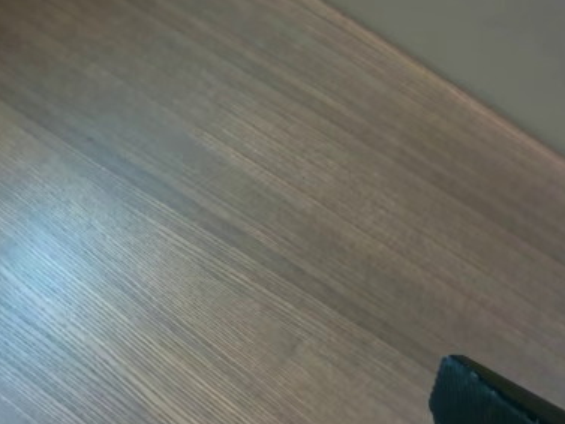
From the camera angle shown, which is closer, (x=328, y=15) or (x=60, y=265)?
(x=60, y=265)

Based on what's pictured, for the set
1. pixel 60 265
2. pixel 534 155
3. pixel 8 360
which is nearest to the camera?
pixel 8 360

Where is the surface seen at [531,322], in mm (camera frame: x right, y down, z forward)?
(189, 85, 407)

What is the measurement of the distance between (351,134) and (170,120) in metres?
0.155

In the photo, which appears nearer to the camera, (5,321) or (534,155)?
(5,321)

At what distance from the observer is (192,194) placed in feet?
1.225

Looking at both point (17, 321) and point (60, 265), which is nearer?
point (17, 321)

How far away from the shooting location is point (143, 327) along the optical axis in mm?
328

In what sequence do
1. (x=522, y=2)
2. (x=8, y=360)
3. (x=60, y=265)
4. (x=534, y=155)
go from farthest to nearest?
(x=534, y=155) → (x=522, y=2) → (x=60, y=265) → (x=8, y=360)

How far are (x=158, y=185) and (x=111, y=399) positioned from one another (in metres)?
0.158

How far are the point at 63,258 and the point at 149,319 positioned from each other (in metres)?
0.076

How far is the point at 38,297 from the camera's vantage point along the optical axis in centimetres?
31.6

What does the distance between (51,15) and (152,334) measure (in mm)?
291

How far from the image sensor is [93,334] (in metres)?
0.318

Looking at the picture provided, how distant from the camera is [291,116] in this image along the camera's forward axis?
0.422 metres

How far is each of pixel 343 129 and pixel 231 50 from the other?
12.2 cm

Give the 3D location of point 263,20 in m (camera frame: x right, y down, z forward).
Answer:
(-0.019, -0.179, 0.454)

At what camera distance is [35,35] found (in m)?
0.389

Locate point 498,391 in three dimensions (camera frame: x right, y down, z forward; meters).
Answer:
(0.034, 0.028, 0.083)

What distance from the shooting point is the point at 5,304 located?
0.309 m

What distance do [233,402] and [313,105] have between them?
0.826 ft

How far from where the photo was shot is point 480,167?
0.450 m

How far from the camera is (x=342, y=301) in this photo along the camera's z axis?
1.225 feet
